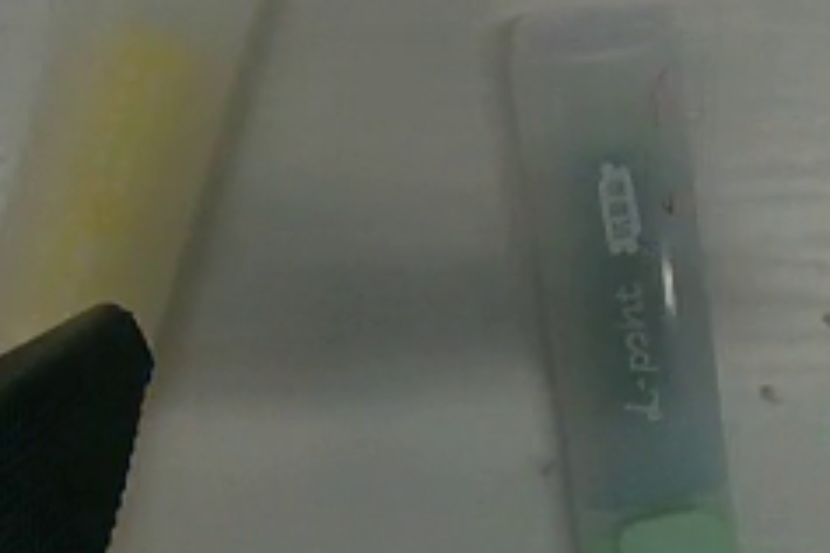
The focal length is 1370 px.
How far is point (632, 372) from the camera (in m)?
0.200
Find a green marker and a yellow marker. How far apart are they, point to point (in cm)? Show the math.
Green marker: at (635, 386), depth ≈ 20.0 cm
Yellow marker: at (127, 141), depth ≈ 18.1 cm
Offset across the image ≈ 7.6 cm
Depth offset = 20.0 - 18.1 = 1.9 cm
Straight-line distance = √(offset across the image² + depth offset²) = √(7.6² + 1.9²) = 7.8 cm
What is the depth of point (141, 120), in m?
0.181
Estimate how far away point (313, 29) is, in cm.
18.9
